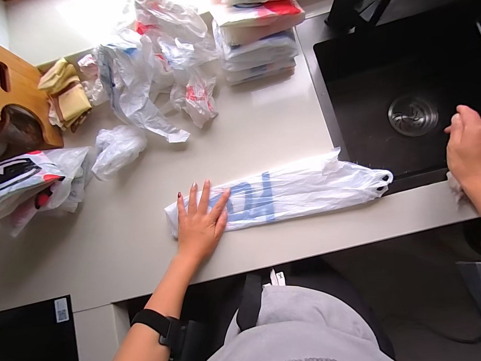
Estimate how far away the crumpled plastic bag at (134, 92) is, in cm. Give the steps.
Edges: (125, 30), (171, 143)
Physical span: about 26.1 cm
Span in pixels = sqrt((171 - 125)^2 + (143 - 30)^2) = 122 px
Focal length: about 220 px
Depth = focal length * physical span / span in pixels = 220 * 26.1 / 122 = 47.1 cm
